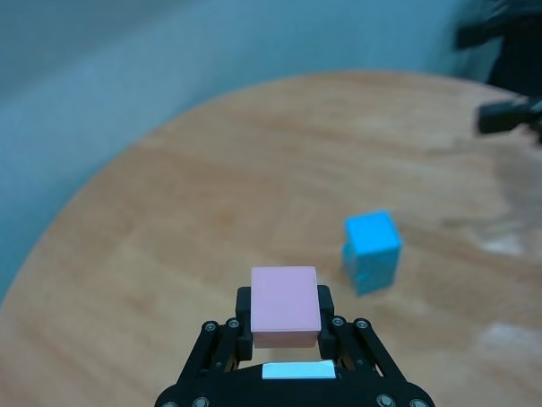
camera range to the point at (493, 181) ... 0.32 meters
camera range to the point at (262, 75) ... 0.57 meters
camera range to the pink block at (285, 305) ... 0.15 meters
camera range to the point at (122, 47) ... 0.39 meters
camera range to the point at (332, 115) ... 0.42 meters
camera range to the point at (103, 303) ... 0.31 meters
